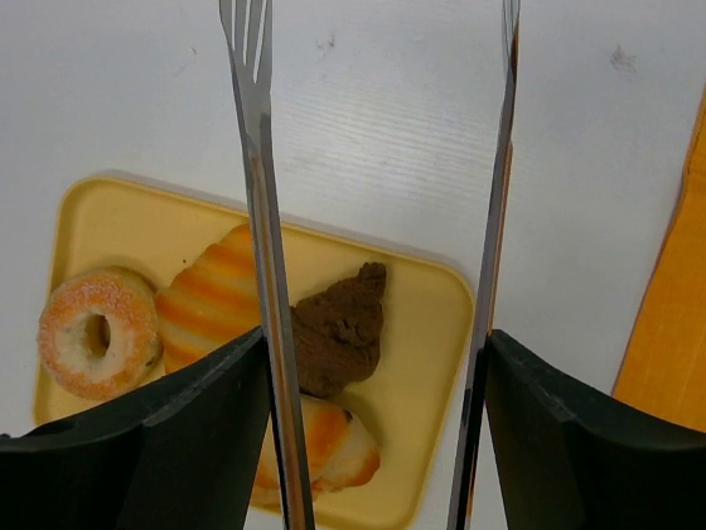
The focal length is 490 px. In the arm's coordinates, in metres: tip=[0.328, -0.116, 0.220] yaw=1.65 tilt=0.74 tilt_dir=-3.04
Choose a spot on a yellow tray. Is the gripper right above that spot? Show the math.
Yellow tray: at (116, 221)
Where the gripper would land: (396, 264)
Error right in the image ≈ -0.205 m
Error up in the image ≈ 0.028 m
Image right, in the arm's axes = (cos(yaw), sin(yaw)) = (cos(1.65), sin(1.65)) = (-0.079, 0.997)
Image up, in the arm's axes = (-sin(yaw), cos(yaw)) = (-0.997, -0.079)
Move = error right · image right + error up · image up = -0.205 · (-0.079, 0.997) + 0.028 · (-0.997, -0.079) = (-0.012, -0.207) m
Target = tip + move = (0.328, -0.116) + (-0.012, -0.207) = (0.316, -0.323) m
Length of the move = √((-0.012)² + (-0.207)²) = 0.207 m
Lined up (within 0.02 m)? 0.207 ≥ 0.02, so no
